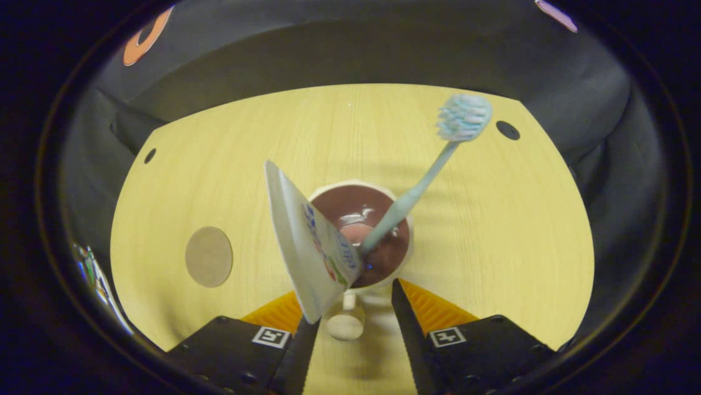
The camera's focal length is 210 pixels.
Prompt: 10 centimetres — is the round brown coaster at <208, 256> closer than that to the camera? Answer in JSON.
Response: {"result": false}

Prompt: Is pixel <385, 58> more in the foreground than pixel <505, 184>? Answer in JSON.
Response: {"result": false}

Prompt: From where this photo was taken, how far away is the pale wood tabletop at <491, 233> (centimeters)? Answer in JSON.
Response: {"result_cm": 19.8}

Prompt: Which has more distance from the camera: pixel <257, 109> or pixel <188, 250>? Answer in JSON.
Response: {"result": "pixel <257, 109>"}

